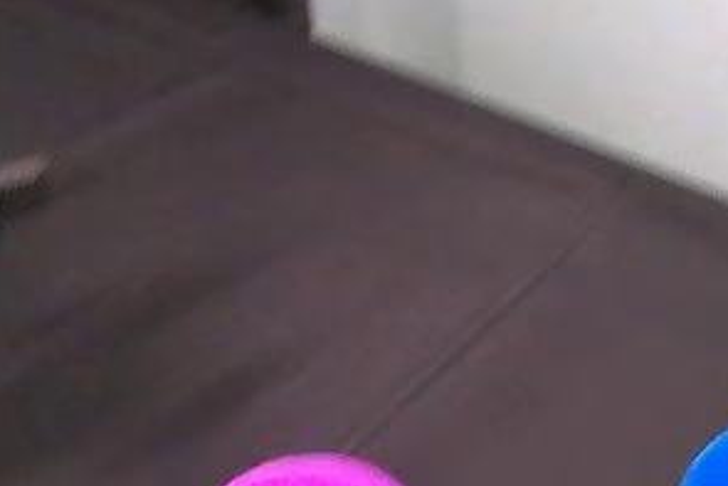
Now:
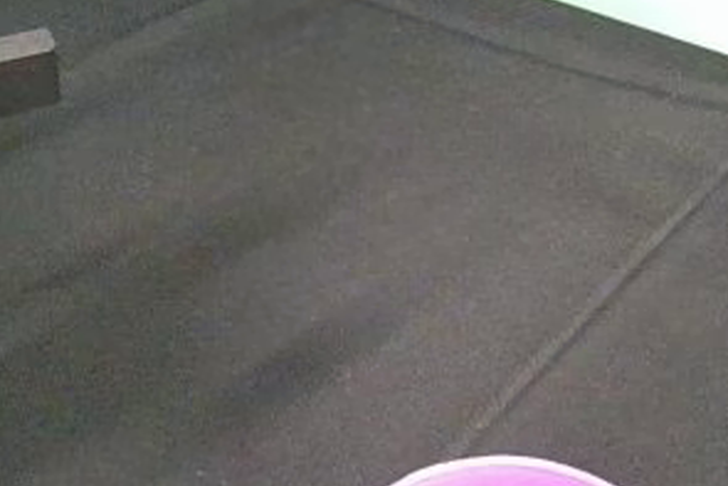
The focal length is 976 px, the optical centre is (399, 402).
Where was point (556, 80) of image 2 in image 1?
[451, 165]
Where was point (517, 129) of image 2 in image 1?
[414, 206]
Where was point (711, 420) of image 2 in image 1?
[527, 436]
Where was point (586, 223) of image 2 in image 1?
[457, 284]
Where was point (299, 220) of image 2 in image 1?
[237, 280]
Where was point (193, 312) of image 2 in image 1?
[151, 351]
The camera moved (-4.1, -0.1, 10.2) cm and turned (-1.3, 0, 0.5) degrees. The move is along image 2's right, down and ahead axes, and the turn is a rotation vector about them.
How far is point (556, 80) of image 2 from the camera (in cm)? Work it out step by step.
Same point in image 1: (451, 165)
Lens distortion: small
Without the rotation = (451, 165) rotated by (1.3, 0, -0.5) degrees = (449, 141)
Disparity in x = 449 − 556 = -107 px
Pixels from centre = 449 − 399 = 50 px
Depth = (focal length × move right − pixels from centre × move ahead) ÷ disparity = (976 × (-4.1) − 50 × 10.2) ÷ (-107) = (-4001.6 − 510) ÷ (-107) = -4511.6 ÷ (-107) = 42.2 cm
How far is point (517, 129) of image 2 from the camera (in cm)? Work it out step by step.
Same point in image 1: (414, 206)
Lens distortion: small
Without the rotation = (414, 206) rotated by (1.3, 0, -0.5) degrees = (412, 183)
Disparity in x = 412 − 517 = -105 px
Pixels from centre = 412 − 399 = 13 px
Depth = (focal length × move right − pixels from centre × move ahead) ÷ disparity = (976 × (-4.1) − 13 × 10.2) ÷ (-105) = (-4001.6 − 132.6) ÷ (-105) = -4134.2 ÷ (-105) = 39.4 cm
